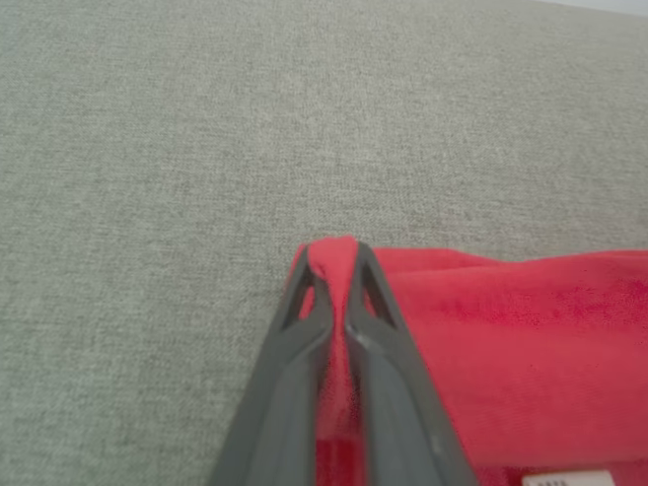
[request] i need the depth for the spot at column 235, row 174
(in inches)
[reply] 6.4
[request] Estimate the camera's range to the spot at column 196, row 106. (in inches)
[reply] 7.2
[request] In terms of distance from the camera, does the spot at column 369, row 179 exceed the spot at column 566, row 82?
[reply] No
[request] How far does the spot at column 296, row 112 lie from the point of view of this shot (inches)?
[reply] 7.4
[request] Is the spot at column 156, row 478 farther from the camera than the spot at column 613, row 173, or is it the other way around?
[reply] spot at column 613, row 173
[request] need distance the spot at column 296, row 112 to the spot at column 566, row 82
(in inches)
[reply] 5.4
